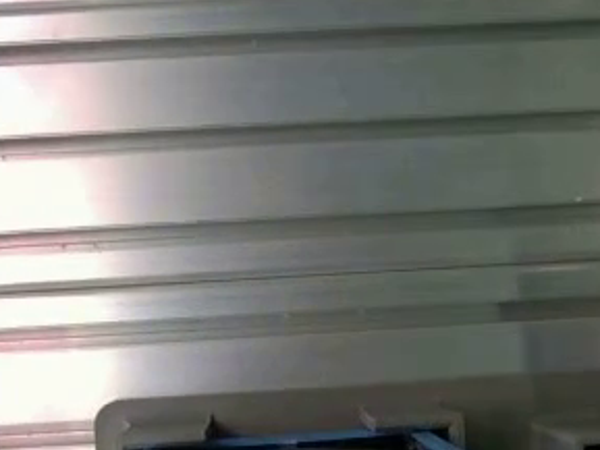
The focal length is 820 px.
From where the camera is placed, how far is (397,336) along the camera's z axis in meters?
0.339

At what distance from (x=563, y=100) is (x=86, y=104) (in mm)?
201

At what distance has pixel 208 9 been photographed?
13.82 inches

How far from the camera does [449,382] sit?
1.100 feet

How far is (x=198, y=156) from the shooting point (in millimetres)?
344

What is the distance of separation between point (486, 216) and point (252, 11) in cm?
13.1

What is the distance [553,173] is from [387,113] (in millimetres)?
75

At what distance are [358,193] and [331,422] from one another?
95 mm

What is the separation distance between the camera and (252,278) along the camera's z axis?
0.340 m

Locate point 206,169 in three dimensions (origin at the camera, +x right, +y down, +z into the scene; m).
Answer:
(-0.039, -0.023, 0.343)

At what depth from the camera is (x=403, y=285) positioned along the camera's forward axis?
342 mm

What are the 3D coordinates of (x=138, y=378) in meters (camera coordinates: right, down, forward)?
(-0.066, 0.063, 0.332)

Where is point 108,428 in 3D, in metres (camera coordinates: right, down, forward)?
(-0.077, 0.082, 0.324)

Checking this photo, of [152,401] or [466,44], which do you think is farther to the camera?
[466,44]

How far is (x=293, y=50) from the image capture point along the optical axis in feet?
1.151

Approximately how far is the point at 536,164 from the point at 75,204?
7.62 inches

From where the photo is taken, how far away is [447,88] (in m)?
0.352

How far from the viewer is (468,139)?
35.0cm

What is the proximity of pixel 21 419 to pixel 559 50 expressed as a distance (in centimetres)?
27.3
